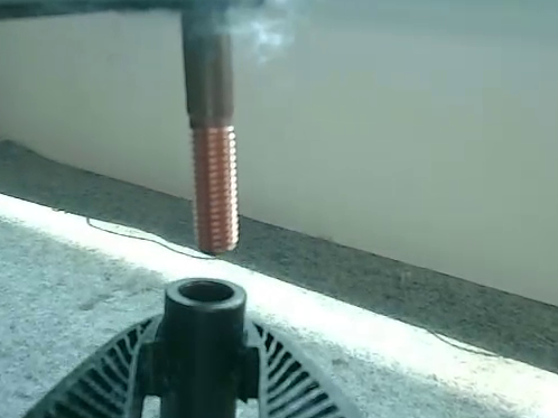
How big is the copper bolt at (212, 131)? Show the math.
Real size ≈ 5.3 cm
Opposite edges: (204, 11), (220, 252)
Size in the image = √((220 - 204)² + (252 - 11)²) = 242 px
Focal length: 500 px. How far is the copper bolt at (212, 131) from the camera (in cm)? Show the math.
Distance = focal length · real size / size in the image = 500 · 5.3 / 242 = 11.0 cm
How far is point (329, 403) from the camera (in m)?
0.095
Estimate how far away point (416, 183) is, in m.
0.458
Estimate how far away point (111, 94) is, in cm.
60.9
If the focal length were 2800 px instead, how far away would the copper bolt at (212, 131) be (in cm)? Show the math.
Distance = focal length · real size / size in the image = 2800 · 5.3 / 242 = 61.3 cm
